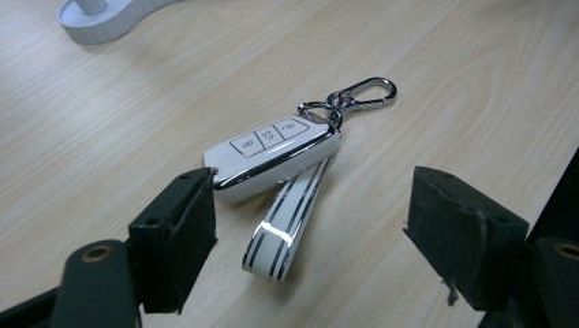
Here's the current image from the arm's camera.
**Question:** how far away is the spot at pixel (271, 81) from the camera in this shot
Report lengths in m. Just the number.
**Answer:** 0.197

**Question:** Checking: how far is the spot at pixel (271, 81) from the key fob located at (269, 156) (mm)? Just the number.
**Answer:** 82

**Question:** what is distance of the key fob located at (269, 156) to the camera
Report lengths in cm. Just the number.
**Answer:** 13.3

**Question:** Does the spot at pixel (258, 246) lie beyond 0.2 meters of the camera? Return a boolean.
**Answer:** false

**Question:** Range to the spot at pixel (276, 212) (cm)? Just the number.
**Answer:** 12.7

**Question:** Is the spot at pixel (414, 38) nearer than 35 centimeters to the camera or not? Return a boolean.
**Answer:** true

